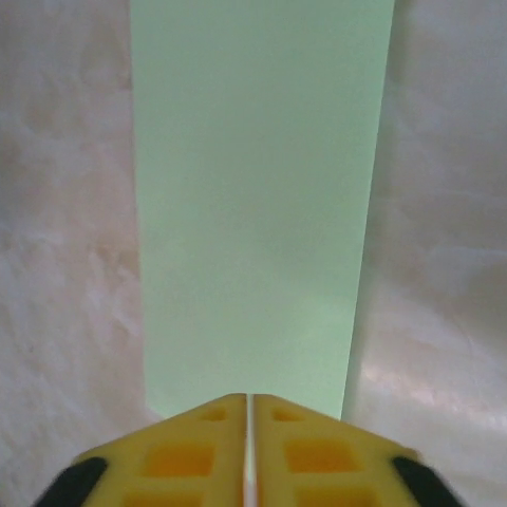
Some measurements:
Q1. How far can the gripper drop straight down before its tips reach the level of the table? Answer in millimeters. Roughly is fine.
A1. 48 millimetres

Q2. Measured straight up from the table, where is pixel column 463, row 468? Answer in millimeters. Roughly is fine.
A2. 0 millimetres

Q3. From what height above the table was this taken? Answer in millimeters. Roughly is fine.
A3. 115 millimetres

